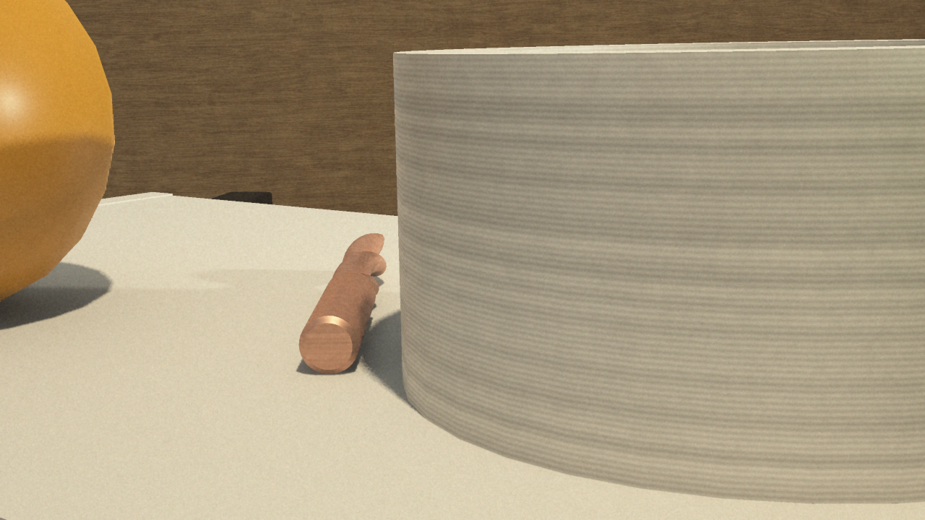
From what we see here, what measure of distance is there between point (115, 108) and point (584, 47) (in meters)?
3.59

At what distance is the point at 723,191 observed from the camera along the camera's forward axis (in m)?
0.13

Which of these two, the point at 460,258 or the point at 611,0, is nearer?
the point at 460,258

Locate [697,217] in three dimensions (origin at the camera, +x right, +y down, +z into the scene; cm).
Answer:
(2.5, -0.4, 13.1)

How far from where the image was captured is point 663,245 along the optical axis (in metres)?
0.13

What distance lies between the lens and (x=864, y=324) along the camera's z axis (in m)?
0.13

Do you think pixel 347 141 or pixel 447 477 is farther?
pixel 347 141

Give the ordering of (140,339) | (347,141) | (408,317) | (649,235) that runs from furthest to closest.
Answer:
(347,141) → (140,339) → (408,317) → (649,235)

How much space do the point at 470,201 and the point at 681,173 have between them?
0.094ft

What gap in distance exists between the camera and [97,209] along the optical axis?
380mm

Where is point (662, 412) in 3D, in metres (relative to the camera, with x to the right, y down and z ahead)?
(0.022, 0.017, 0.136)

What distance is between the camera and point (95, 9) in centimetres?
356.7

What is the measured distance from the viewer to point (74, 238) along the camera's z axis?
0.23 m

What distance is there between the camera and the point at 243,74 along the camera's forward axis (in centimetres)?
364.5

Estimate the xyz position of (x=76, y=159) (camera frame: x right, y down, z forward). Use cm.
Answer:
(-6.8, -1.8, 21.9)

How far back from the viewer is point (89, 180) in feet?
0.74

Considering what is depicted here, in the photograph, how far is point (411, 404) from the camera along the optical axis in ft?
0.56

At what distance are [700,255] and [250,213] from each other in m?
0.25

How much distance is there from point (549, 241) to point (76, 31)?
0.409ft

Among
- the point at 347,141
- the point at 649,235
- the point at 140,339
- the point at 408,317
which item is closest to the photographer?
the point at 649,235

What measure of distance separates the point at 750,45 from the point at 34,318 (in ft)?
0.46

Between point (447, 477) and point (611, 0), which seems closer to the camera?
point (447, 477)
